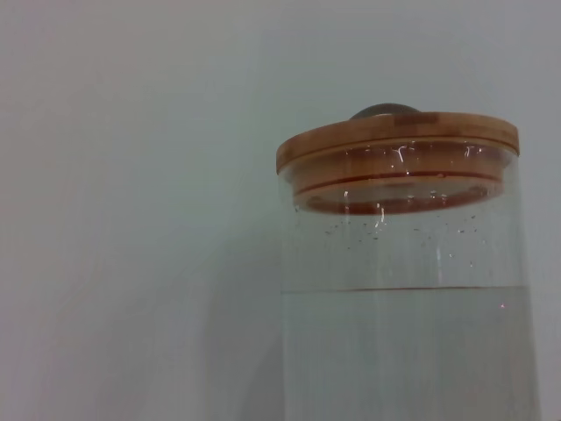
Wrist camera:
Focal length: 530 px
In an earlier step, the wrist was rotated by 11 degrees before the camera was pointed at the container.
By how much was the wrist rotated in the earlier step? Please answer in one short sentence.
The wrist was rotated by 11 degrees.
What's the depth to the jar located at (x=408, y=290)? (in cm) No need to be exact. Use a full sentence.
The distance between the lens and the jar located at (x=408, y=290) is 30 centimeters.
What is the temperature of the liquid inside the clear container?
The temperature of the liquid cannot be determined from the photo.
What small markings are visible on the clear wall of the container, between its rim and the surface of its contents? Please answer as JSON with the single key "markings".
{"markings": "small droplet-like specks"}
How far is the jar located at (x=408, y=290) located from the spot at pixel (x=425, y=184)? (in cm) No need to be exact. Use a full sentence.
The straight-line distance between the jar located at (x=408, y=290) and the spot at pixel (x=425, y=184) is 6 centimeters.
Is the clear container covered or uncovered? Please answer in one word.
Covered
